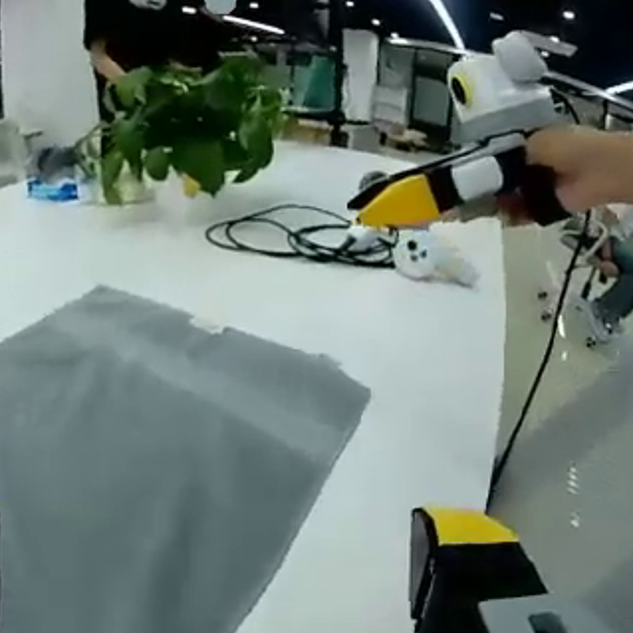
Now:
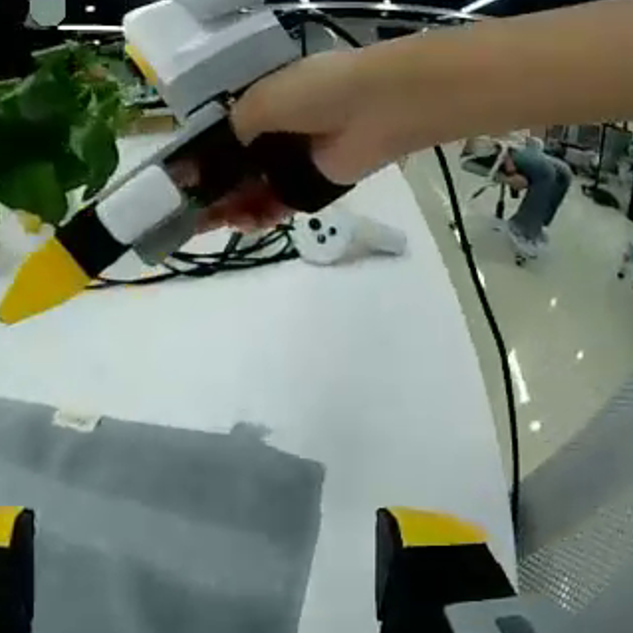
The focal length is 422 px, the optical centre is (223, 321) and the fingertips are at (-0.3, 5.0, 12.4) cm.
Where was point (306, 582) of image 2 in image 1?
[343, 448]
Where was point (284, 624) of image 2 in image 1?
[321, 470]
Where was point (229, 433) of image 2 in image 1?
[314, 357]
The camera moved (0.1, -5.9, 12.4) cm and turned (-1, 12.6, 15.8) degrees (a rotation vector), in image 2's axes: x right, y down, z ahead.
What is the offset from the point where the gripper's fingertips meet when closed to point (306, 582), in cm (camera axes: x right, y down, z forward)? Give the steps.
In image 1: (343, 448)
Lens distortion: too large to triangulate
Depth: about 18.2 cm
Right of the camera: about 4.2 cm
Down from the camera: about 13.3 cm
Offset = (right, down, depth) - fingertips = (4.2, 13.3, 18.2) - (-0.3, 5.0, 12.4) = (4.5, 8.3, 5.8) cm
If I closed now, would that point be between the fingertips? no
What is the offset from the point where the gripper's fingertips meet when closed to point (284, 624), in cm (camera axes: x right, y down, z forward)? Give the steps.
In image 1: (321, 470)
Lens distortion: too large to triangulate
Depth: about 16.4 cm
Right of the camera: about 3.0 cm
Down from the camera: about 14.6 cm
Offset = (right, down, depth) - fingertips = (3.0, 14.6, 16.4) - (-0.3, 5.0, 12.4) = (3.3, 9.6, 4.0) cm
If I closed now, would that point be between the fingertips? no
